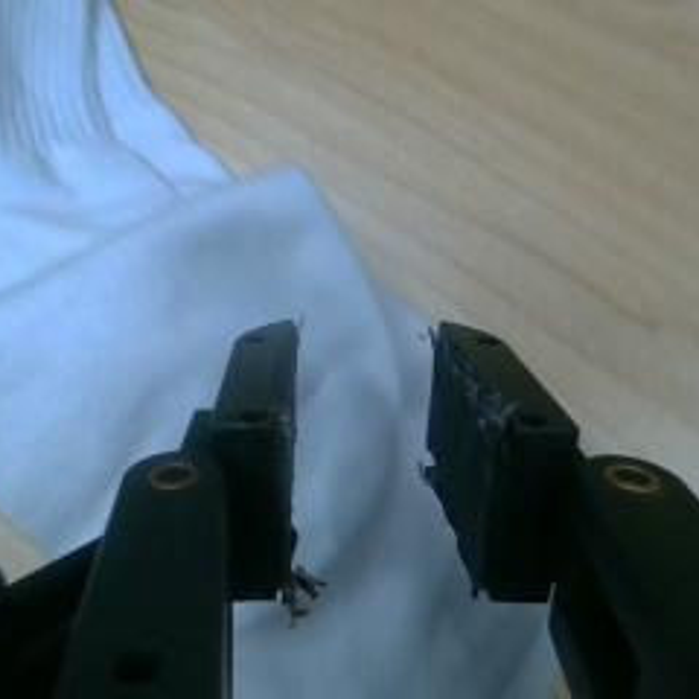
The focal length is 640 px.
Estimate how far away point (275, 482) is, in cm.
7.5
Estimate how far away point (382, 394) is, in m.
0.13
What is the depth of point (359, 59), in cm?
17.9
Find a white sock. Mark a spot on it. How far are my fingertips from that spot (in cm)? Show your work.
Where the fingertips would meet: pixel (351, 386), depth: about 11.2 cm
White sock: pixel (50, 263), depth: about 13.6 cm
Ahead = object depth - fingertip depth = 13.6 - 11.2 = 2.4 cm
Right of the fingertips: about -6.3 cm
Down from the fingertips: about -2.5 cm
Distance = sqrt(ahead^2 + right^2 + down^2) = sqrt(2.4^2 + (-6.3)^2 + (-2.5)^2) = 7.2 cm
